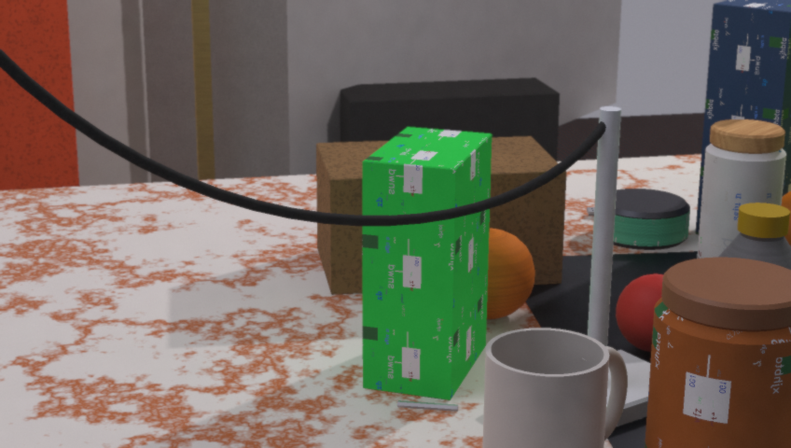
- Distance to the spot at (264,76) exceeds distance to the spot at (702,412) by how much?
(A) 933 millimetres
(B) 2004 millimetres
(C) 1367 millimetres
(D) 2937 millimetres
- D
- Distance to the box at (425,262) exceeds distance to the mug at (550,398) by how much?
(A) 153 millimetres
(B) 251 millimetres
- A
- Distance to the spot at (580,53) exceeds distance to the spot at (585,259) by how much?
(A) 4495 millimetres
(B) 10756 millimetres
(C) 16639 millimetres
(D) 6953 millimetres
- A
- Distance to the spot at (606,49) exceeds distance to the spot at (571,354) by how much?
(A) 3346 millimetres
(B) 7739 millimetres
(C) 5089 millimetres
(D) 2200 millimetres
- C
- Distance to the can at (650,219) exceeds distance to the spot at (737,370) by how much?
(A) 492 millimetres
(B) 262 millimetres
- A
